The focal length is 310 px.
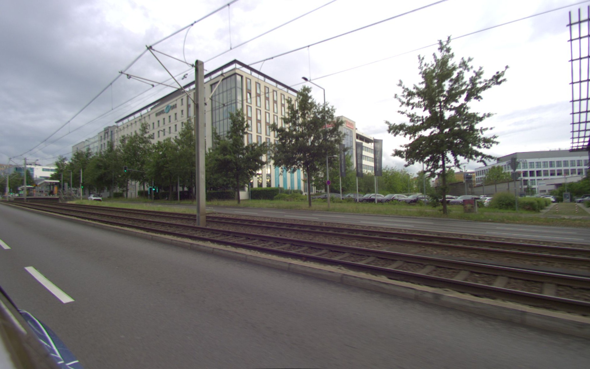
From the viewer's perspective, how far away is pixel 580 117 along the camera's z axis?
35.4 m

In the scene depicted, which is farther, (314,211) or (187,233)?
(314,211)

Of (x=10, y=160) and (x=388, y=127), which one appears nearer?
(x=388, y=127)

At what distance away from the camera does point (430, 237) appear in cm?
964

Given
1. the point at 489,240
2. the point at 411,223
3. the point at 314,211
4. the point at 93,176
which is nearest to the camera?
the point at 489,240

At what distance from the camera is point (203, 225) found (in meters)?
13.7

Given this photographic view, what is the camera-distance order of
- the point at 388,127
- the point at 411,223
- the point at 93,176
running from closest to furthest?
1. the point at 411,223
2. the point at 388,127
3. the point at 93,176

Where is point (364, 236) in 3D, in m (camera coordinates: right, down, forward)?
(2.64, 1.84, 10.94)

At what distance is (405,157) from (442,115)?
3801 mm

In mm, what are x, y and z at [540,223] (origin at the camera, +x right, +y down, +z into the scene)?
(13894, 2164, 16992)

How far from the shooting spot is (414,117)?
76.5ft

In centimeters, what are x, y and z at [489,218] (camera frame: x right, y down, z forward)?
(1255, 213, 1933)

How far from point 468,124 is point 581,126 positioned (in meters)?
31.3

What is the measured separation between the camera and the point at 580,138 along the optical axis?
41.2 metres

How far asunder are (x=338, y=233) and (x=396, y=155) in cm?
1323

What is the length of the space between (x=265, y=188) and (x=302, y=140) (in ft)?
119

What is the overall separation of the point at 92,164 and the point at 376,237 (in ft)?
266

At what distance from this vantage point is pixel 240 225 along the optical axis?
13495mm

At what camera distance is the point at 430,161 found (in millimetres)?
23709

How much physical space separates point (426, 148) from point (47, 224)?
21.5 metres

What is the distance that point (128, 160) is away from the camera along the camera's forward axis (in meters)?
58.9

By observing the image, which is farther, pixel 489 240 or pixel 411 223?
pixel 411 223

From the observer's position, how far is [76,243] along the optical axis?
8793mm
